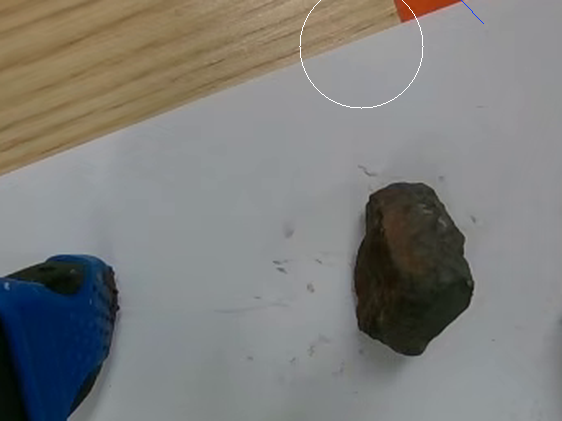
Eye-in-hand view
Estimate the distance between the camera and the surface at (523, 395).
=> Around 12.0 centimeters.
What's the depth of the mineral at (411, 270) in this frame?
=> Around 10.1 centimeters.
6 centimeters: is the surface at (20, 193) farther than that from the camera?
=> Yes.
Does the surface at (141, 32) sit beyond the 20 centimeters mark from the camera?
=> No.
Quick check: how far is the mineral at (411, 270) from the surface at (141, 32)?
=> Around 6.2 centimeters.
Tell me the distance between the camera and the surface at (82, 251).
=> Around 11.7 centimeters.
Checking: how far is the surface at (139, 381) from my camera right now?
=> Around 11.8 centimeters.
